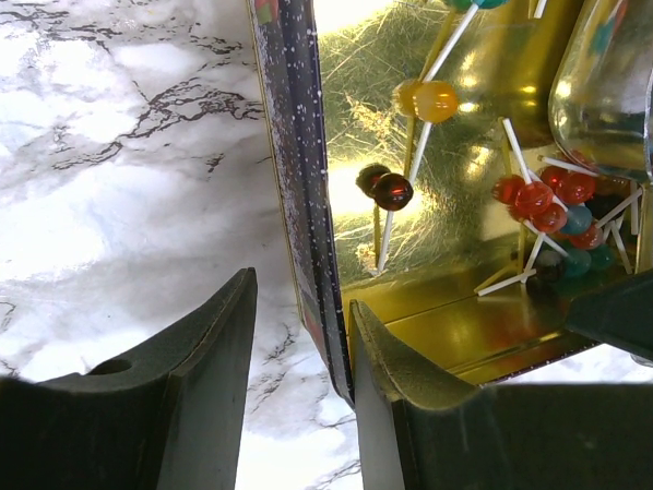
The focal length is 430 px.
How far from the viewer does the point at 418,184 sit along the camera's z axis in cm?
17.3

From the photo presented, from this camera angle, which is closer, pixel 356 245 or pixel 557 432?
pixel 557 432

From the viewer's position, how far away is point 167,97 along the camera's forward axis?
0.134m

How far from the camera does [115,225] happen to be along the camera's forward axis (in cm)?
14.3

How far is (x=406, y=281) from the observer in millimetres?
189

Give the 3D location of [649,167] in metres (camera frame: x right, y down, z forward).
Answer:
(0.109, -0.026, 0.144)

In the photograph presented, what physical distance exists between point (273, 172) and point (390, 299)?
0.076 m

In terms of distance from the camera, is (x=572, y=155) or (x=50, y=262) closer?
(x=50, y=262)

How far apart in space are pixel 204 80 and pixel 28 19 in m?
0.048

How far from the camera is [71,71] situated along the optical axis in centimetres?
12.3

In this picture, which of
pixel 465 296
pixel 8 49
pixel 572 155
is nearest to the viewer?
pixel 8 49

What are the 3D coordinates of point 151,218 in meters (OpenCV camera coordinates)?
(-0.060, -0.009, 0.146)

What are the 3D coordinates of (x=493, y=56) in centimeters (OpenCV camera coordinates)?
(6.3, -7.1, 16.2)

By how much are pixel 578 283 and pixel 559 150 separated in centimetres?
6.5

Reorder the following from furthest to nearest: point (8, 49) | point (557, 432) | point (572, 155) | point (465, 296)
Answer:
point (465, 296), point (572, 155), point (8, 49), point (557, 432)

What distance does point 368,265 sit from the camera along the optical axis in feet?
0.589

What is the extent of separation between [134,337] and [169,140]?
76 millimetres

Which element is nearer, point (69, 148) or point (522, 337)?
point (69, 148)

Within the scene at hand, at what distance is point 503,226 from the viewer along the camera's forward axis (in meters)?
0.195

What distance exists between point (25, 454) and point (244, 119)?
12.4cm

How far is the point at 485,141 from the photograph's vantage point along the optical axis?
17.6cm

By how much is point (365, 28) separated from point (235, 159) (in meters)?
0.062

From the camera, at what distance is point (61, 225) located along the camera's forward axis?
0.138m
